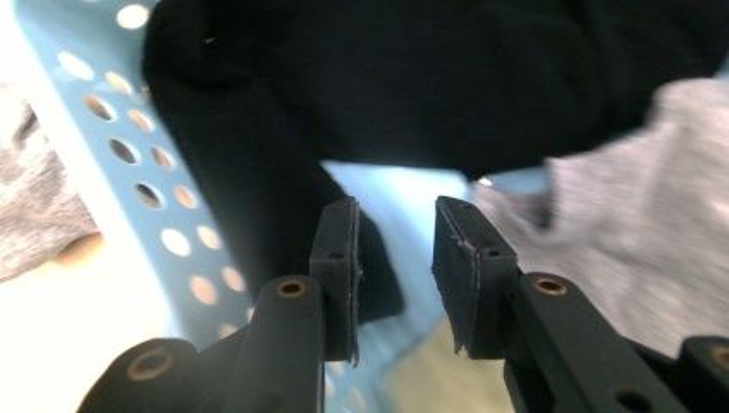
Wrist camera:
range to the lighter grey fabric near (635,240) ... 0.114 m.
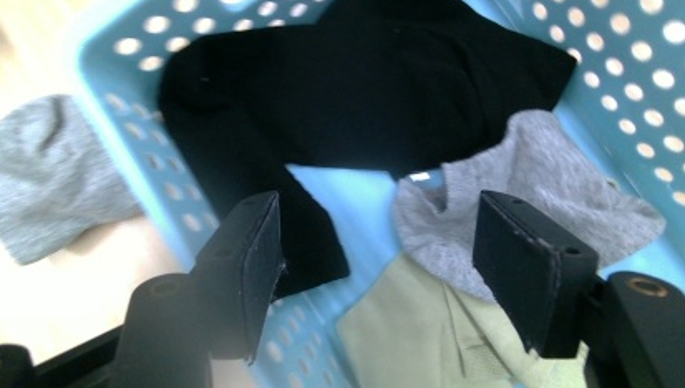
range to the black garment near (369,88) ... 0.198 m.
